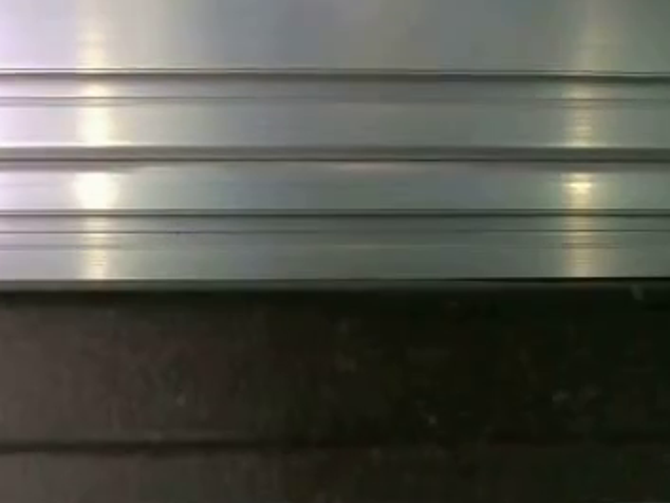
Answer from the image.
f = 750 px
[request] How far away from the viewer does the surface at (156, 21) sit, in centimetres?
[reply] approximately 21.0 centimetres
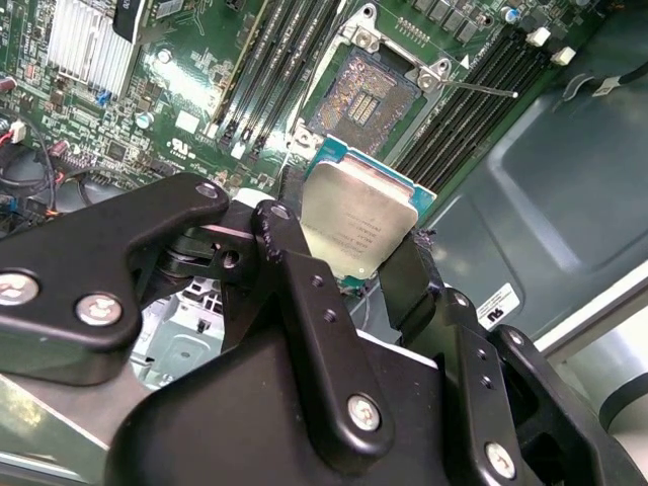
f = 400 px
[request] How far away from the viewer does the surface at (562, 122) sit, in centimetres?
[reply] approximately 23.2 centimetres
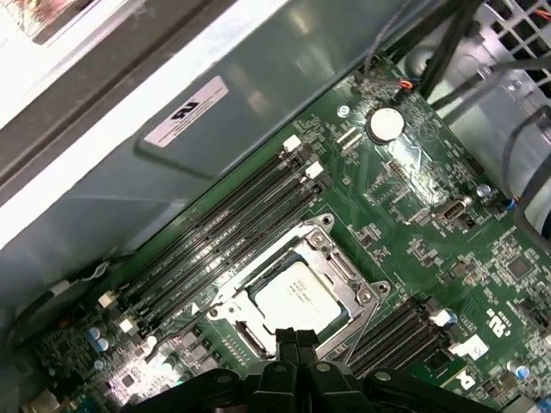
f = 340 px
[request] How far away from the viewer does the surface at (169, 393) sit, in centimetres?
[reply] approximately 9.4 centimetres
